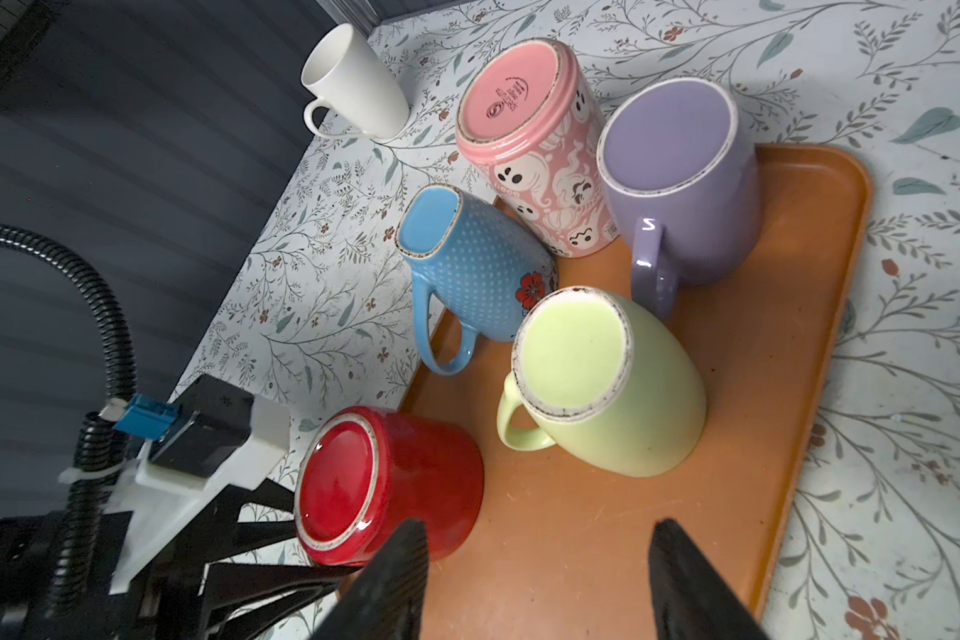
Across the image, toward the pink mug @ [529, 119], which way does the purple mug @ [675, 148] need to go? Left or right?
left

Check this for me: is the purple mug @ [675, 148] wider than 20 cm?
No

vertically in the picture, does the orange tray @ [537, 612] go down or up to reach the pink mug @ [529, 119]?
up

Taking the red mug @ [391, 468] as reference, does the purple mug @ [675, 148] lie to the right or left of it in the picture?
right

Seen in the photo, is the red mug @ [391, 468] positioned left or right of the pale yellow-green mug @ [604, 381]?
left

